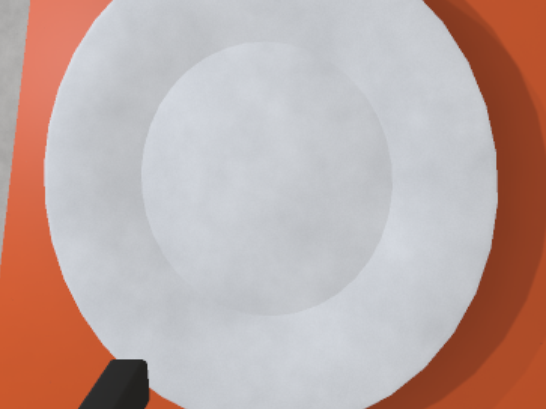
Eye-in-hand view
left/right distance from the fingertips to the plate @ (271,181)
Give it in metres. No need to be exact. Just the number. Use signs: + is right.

-0.06

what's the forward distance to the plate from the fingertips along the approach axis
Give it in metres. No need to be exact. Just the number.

0.25

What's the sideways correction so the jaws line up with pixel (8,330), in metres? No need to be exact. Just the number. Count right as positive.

-0.23

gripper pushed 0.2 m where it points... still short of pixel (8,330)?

Yes.

